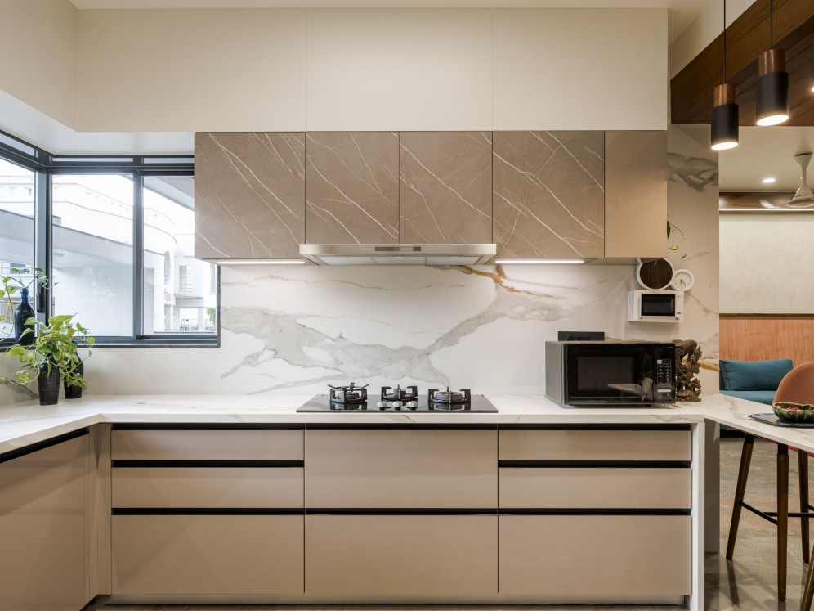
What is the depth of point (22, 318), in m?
2.564
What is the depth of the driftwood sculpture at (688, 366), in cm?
252.3
